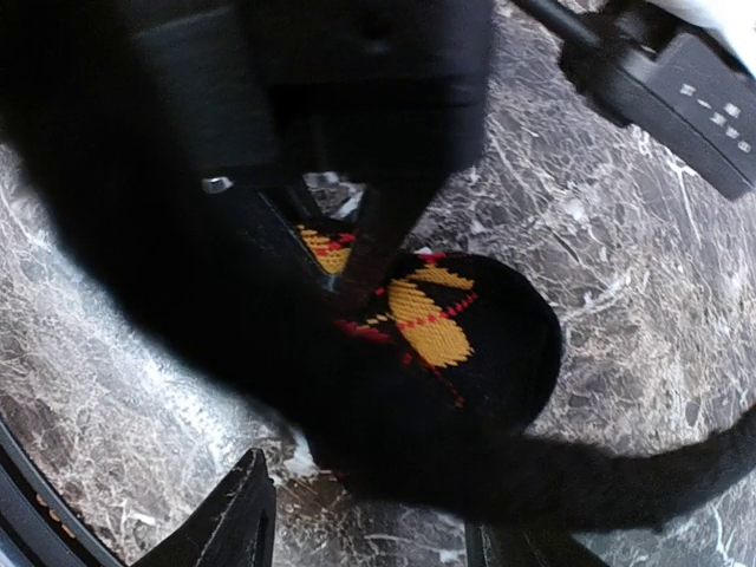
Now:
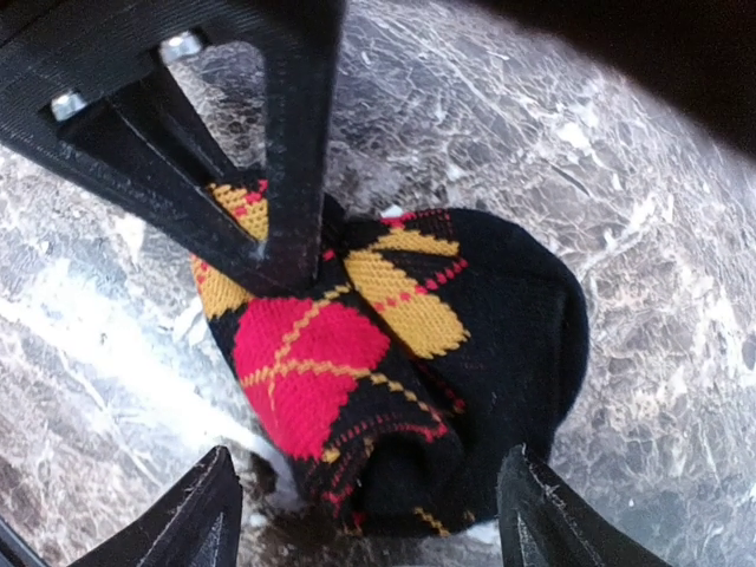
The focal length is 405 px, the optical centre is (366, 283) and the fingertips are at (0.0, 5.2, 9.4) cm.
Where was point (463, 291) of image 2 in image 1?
[473, 317]
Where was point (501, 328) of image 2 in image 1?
[497, 349]
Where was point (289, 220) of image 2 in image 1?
[361, 275]
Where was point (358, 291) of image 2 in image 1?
[395, 310]
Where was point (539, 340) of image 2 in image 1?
[524, 361]
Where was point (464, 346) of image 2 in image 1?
[470, 359]
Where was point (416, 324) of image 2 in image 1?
[437, 340]
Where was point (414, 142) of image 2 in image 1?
[449, 197]
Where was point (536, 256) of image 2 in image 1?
[532, 300]
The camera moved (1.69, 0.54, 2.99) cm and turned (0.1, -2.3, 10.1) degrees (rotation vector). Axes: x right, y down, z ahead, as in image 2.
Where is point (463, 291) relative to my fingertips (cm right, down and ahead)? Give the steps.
Match in image 1: (473, 317)
Lens distortion: small
Corrected for the turn = (473, 317) rotated by (-0.1, 2.3, -10.1) degrees = (495, 297)
Shift in x = 495 - 463 = 32 px
Pixels from centre = 495 - 366 = 129 px
Depth = (focal length × move right - pixels from centre × move ahead) / shift = (405 × 1.69 - 129 × 2.99) / 32 = (684.45 - 385.71) / 32 = 298.74 / 32 = 9.3 cm
Right of the camera = (x - centre x) × depth / focal length = (463 - 366) × 9.3 / 405 = 2.2 cm
Down from the camera = (y - centre y) × depth / focal length = (291 - 283) × 9.3 / 405 = 0.2 cm
From the fingertips = (right, down, depth) - fingertips = (2.2, 0.2, 9.3) - (0.0, 5.2, 9.4) = (2.2, -5.0, -0.1) cm
Would the fingertips close on that exact spot? no
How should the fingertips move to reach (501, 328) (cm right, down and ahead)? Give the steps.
Match in image 1: (497, 349)
Lens distortion: too large to triangulate
Depth ≈ 9.7 cm
Right of the camera = (x - centre x) × depth / focal length = (501 - 366) × 9.7 / 405 = 3.2 cm
Down from the camera = (y - centre y) × depth / focal length = (328 - 283) × 9.7 / 405 = 1.1 cm
From the fingertips = (right, down, depth) - fingertips = (3.2, 1.1, 9.7) - (0.0, 5.2, 9.4) = (3.2, -4.1, 0.3) cm
Would the fingertips close on that exact spot? no
